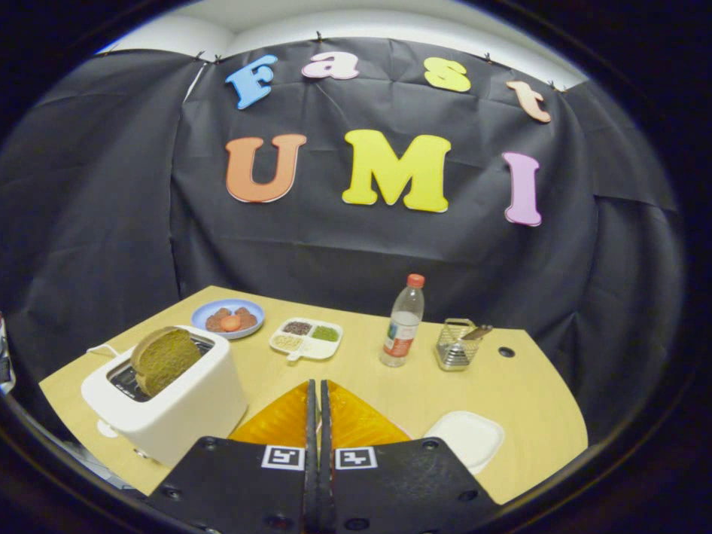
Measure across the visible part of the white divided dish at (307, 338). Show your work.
Physical size ≈ 16.6 cm
Edges: (272, 339), (341, 339)
Size in pixels = 341 - 272 = 69 px
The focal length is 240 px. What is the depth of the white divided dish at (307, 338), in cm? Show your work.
Distance from the camera = focal length * physical size / size in pixels = 240 * 16.6 / 69 = 57.7 cm
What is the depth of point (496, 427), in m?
0.26
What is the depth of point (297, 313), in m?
0.73
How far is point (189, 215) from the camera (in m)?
0.85
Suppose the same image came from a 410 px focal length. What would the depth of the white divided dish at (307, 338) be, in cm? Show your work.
Distance from the camera = focal length * physical size / size in pixels = 410 * 16.6 / 69 = 98.6 cm
